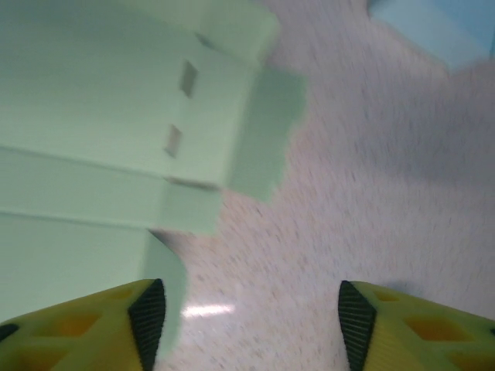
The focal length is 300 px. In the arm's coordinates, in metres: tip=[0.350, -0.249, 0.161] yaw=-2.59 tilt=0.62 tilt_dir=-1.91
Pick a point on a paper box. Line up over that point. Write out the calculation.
Paper box: at (116, 116)
Going straight down, the gripper lands at: (155, 214)
Offset right in the image: about -0.025 m
Offset up in the image: about 0.070 m
Image right, in the arm's axes = (cos(yaw), sin(yaw)) = (cos(-2.59), sin(-2.59)) = (-0.852, -0.524)
Image up, in the arm's axes = (-sin(yaw), cos(yaw)) = (0.524, -0.852)
Move = offset right * image right + offset up * image up = -0.025 * (-0.852, -0.524) + 0.070 * (0.524, -0.852) = (0.058, -0.047) m
Target = tip + move = (0.350, -0.249) + (0.058, -0.047) = (0.408, -0.296) m
Distance to move = sqrt(0.058^2 + (-0.047)^2) = 0.075 m
Already lined up (within 0.02 m)? 0.075 >= 0.02, so no
